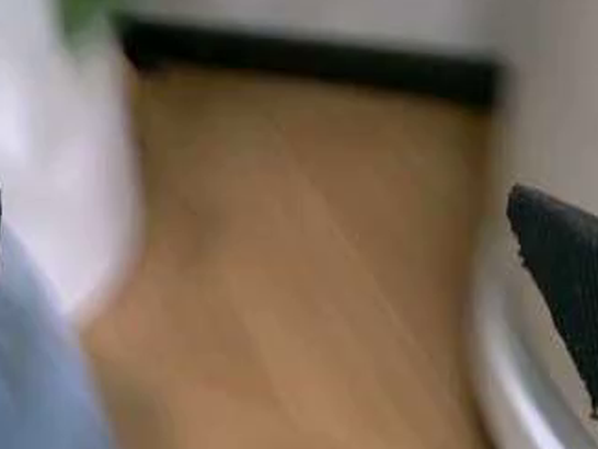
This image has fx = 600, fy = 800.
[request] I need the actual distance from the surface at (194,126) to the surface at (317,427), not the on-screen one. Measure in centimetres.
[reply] about 39.8 cm
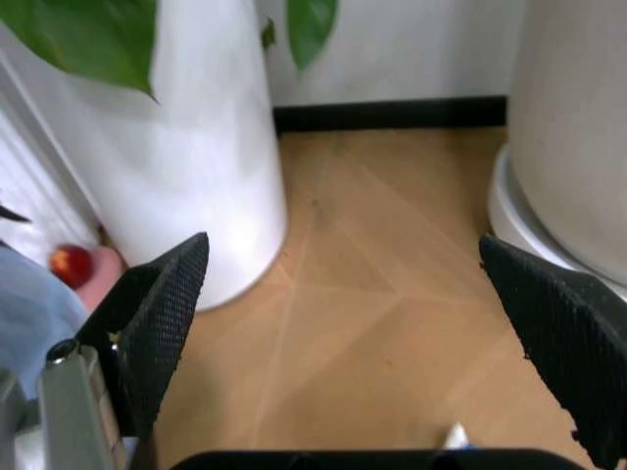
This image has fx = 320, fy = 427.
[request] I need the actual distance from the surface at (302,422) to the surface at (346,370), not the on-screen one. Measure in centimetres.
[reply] about 9.2 cm
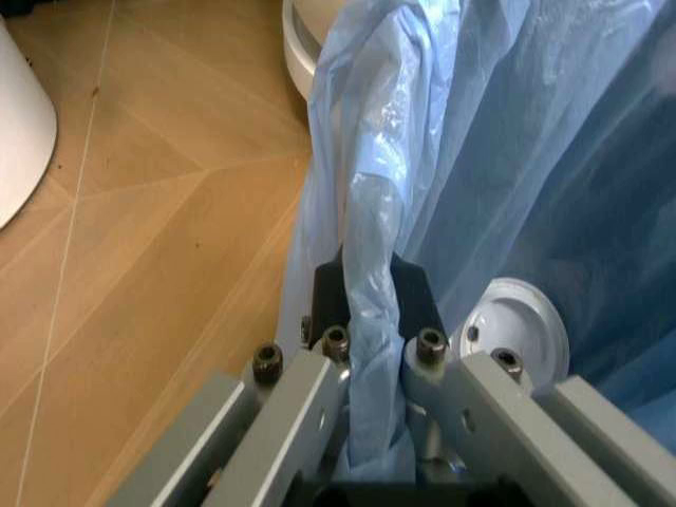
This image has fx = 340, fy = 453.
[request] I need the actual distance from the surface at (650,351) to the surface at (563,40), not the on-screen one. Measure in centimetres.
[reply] about 14.6 cm
